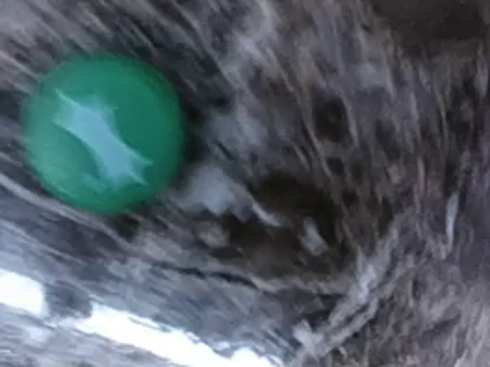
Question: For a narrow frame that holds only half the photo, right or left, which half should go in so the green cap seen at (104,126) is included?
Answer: left

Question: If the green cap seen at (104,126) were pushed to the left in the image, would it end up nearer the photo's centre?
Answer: no

